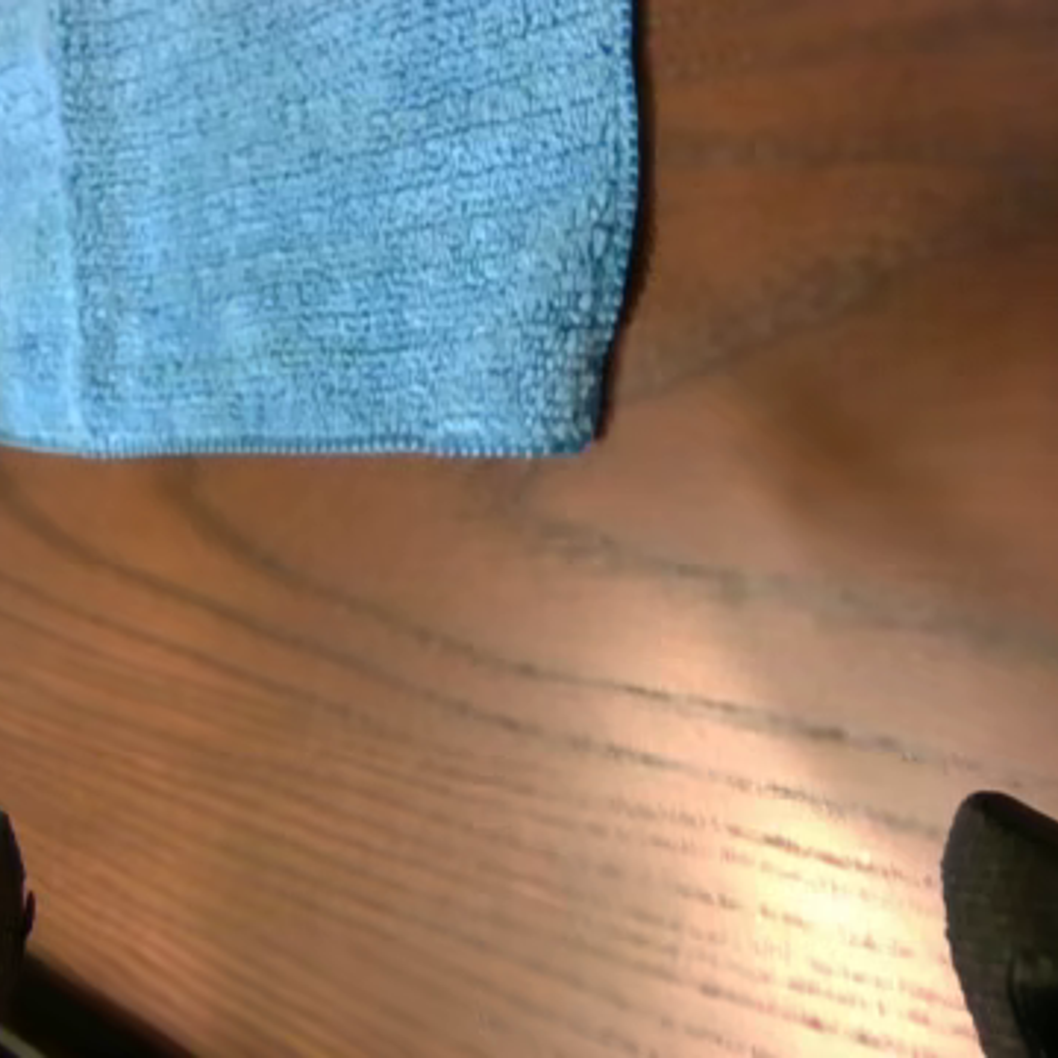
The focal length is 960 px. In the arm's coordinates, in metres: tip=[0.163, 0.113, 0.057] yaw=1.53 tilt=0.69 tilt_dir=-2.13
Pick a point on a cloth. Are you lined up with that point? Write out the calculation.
Cloth: pixel (233, 221)
Where the gripper would land if it went straight down: (727, 704)
Offset right in the picture ≈ -0.115 m
Offset up in the picture ≈ 0.087 m
Picture right, in the arm's axes = (cos(yaw), sin(yaw)) = (cos(1.53), sin(1.53)) = (0.041, 0.999)
Picture up, in the arm's axes = (-sin(yaw), cos(yaw)) = (-0.999, 0.041)
Move = offset right × picture right + offset up × picture up = -0.115 × (0.041, 0.999) + 0.087 × (-0.999, 0.041) = (-0.092, -0.111) m
New position = tip + move = (0.163, 0.113) + (-0.092, -0.111) = (0.071, 0.002) m
Distance to move = √((-0.092)² + (-0.111)²) = 0.144 m
Lined up (within 0.02 m)? 0.144 ≥ 0.02, so no
